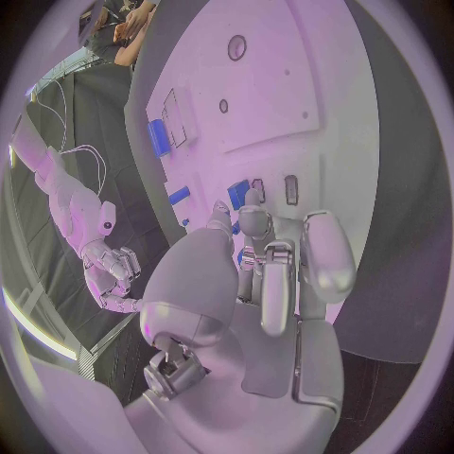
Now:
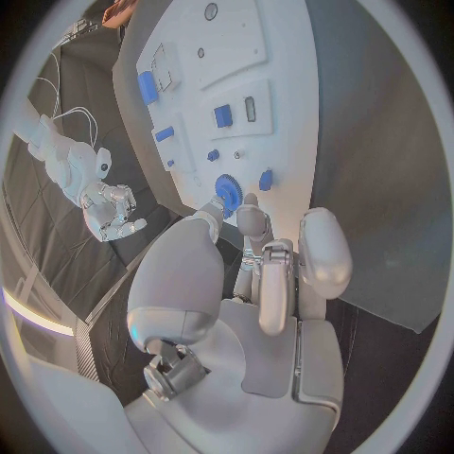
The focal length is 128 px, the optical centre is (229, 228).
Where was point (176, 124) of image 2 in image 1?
[192, 185]
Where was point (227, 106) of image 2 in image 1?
[259, 181]
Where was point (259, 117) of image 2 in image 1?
[302, 201]
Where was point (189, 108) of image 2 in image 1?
[209, 171]
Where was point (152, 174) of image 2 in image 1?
[165, 223]
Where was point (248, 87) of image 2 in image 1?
[290, 161]
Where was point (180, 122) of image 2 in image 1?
[197, 185]
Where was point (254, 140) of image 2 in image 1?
[292, 223]
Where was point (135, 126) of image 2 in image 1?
[148, 172]
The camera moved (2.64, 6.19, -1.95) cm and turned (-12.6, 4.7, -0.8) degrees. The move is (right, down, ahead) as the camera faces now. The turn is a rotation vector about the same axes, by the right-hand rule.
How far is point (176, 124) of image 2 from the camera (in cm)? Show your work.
Match in image 1: (192, 185)
Lens distortion: too large to triangulate
Depth by eye ≈ 21.5 cm
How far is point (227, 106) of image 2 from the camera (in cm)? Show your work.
Match in image 1: (259, 181)
Lens distortion: too large to triangulate
Depth by eye ≈ 14.0 cm
